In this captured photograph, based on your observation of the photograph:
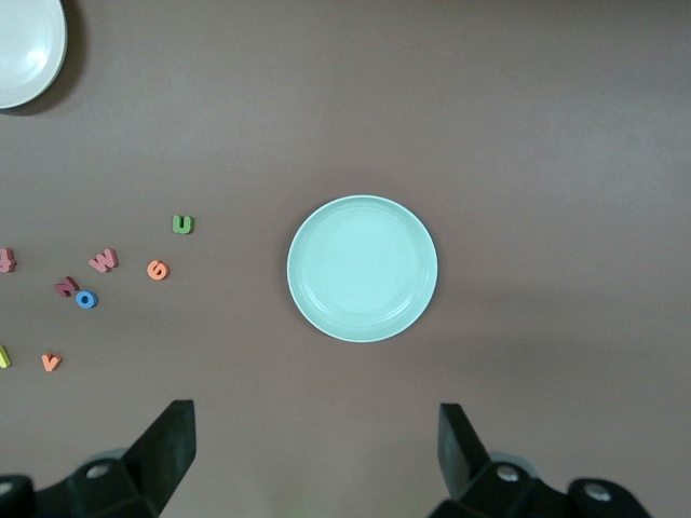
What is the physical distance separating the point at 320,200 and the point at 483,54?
0.277 metres

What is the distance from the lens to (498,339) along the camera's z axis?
59.3cm

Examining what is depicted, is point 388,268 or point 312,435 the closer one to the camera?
point 388,268

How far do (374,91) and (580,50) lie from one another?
10.41 inches

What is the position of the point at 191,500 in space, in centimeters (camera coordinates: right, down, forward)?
(-24.5, 37.6, 64.9)

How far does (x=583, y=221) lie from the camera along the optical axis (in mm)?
562

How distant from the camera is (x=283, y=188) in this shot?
1.828 ft

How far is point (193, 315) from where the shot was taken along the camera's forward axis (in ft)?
1.941

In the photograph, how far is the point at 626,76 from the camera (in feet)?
1.729

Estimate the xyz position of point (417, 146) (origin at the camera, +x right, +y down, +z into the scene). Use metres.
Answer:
(0.090, -0.150, 0.545)

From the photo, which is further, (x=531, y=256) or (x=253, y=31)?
(x=531, y=256)

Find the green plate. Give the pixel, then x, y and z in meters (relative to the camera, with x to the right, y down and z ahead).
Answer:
(364, 270), at (0.022, 0.013, 0.571)

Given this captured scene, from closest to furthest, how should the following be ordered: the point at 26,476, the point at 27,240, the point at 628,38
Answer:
the point at 628,38, the point at 27,240, the point at 26,476

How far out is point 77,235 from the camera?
571mm

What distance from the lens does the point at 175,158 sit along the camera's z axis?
21.67 inches

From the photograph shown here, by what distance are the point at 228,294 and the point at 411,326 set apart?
26.2cm

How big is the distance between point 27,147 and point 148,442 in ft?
1.971

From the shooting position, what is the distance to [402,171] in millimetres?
551
